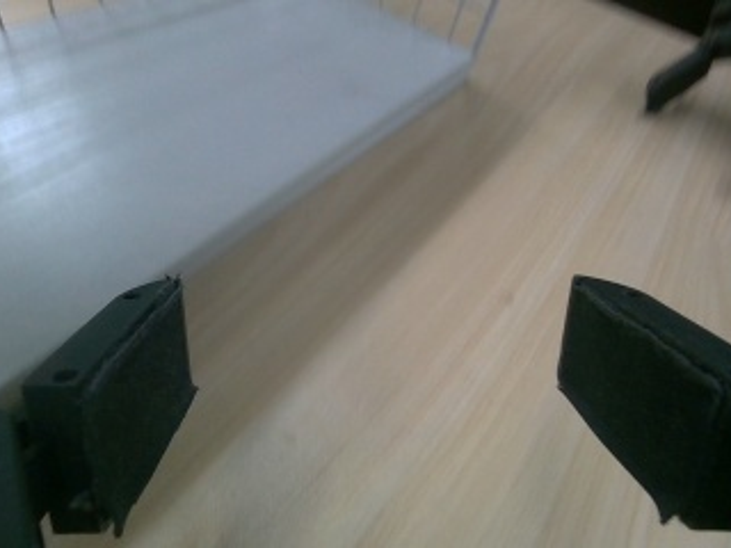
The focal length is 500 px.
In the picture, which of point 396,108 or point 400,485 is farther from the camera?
point 396,108

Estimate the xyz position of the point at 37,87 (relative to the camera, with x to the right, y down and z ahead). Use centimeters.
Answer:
(-13.8, -7.9, 19.8)

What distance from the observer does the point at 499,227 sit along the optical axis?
23.3 cm

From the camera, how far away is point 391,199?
0.744 ft

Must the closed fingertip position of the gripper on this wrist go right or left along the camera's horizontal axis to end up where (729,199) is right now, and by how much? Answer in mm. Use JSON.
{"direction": "right", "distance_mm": 204}

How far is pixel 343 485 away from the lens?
143 mm

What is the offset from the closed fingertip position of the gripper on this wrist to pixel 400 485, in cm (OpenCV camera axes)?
(1.0, 5.5, 3.3)

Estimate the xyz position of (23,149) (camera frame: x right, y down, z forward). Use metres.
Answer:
(-0.127, -0.046, 0.173)

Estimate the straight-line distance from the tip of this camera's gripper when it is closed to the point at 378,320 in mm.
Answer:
69

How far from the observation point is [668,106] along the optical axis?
14.06 inches

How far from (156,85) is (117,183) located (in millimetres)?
66

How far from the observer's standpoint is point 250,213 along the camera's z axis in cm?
17.7

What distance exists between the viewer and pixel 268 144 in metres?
0.20

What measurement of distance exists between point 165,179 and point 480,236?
13.5cm

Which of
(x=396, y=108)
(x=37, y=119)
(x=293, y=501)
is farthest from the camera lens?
(x=396, y=108)

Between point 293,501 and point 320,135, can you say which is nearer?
point 293,501

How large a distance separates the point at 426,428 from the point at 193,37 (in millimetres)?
219

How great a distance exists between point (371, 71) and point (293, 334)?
0.16m

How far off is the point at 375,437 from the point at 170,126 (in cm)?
14.4

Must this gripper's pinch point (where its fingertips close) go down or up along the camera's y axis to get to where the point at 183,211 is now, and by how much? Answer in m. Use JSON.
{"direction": "up", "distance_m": 0.029}

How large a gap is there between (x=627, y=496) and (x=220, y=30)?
0.27 metres

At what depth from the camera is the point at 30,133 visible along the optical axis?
0.18m

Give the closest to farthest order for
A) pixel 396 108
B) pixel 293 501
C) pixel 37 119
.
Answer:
pixel 293 501
pixel 37 119
pixel 396 108

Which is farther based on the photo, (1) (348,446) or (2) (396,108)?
(2) (396,108)

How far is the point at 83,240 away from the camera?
15.3 cm

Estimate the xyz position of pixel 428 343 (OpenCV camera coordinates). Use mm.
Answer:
(22, 25, 181)

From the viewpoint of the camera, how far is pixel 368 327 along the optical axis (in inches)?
7.05
